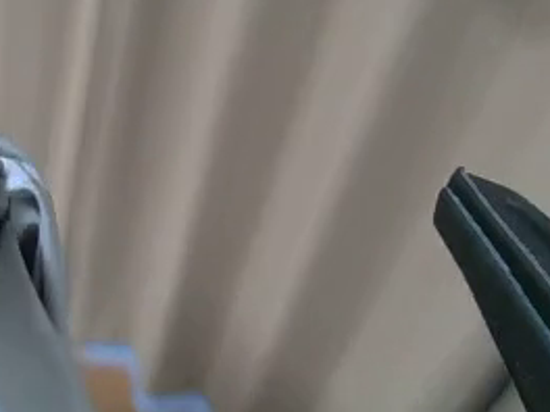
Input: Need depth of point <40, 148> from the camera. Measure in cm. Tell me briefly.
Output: Roughly 104.7 cm from the viewpoint.
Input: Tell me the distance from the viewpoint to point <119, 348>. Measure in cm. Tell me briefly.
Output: It's 119.8 cm away.
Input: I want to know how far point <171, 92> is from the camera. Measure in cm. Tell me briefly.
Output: Estimated at 89.3 cm.
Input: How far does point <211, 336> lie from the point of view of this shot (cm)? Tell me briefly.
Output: Roughly 109.1 cm from the viewpoint.
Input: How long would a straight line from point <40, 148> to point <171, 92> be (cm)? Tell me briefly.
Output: Looks like 28.9 cm.
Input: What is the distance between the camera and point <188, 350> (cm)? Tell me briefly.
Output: 112.0 cm, roughly.
